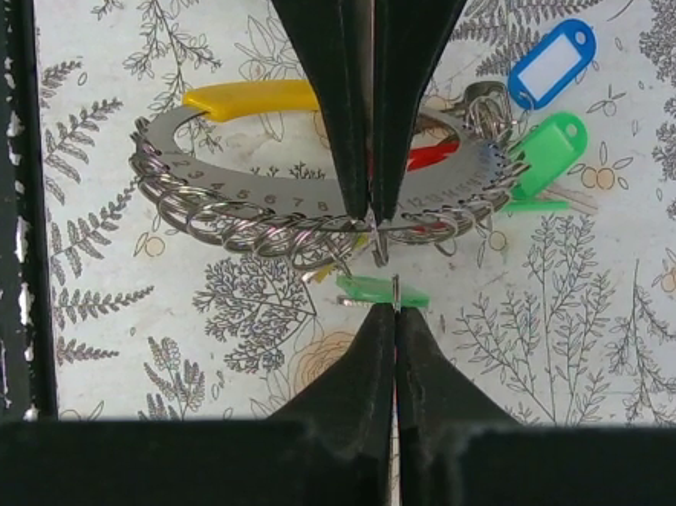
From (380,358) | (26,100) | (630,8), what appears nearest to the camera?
(380,358)

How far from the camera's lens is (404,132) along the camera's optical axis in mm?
127

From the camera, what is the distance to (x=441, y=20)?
10.4cm

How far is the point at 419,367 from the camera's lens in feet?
0.330

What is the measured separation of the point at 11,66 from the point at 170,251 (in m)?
0.088

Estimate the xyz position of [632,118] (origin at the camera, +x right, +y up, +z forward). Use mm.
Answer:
(133, 61, 257)

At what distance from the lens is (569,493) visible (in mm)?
31

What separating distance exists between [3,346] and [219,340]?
3.03 inches

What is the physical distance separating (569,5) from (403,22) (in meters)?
0.185

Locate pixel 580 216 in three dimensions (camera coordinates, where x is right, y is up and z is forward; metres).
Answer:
(0.108, 0.016, 0.257)

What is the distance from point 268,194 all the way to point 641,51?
19.8 centimetres

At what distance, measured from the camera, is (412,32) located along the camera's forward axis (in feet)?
0.350

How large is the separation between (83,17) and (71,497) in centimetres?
23.7

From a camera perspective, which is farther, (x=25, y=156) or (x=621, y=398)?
(x=621, y=398)

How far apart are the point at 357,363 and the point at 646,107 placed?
223mm

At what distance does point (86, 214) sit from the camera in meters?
0.235

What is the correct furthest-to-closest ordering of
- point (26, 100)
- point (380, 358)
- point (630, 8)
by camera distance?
1. point (630, 8)
2. point (26, 100)
3. point (380, 358)

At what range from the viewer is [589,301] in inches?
10.19

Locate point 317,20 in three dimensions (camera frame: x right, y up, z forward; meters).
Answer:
(-0.004, 0.042, 0.108)

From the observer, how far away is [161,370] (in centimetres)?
24.0

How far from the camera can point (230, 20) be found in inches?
9.35

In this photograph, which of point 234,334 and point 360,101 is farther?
point 234,334

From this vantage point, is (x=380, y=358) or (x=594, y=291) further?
(x=594, y=291)
